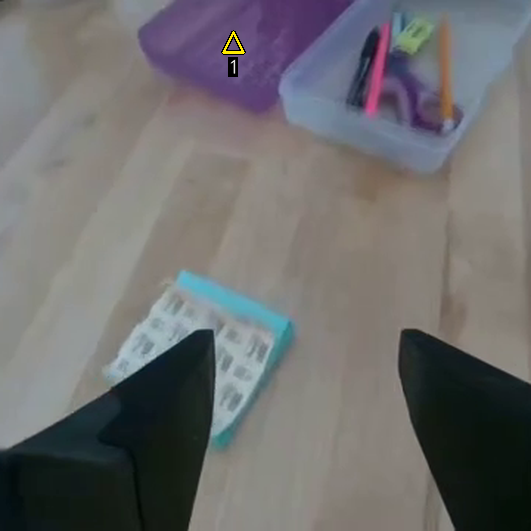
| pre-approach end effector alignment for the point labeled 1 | left 4 cm, up 10 cm |
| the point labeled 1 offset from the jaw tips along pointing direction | 35 cm |
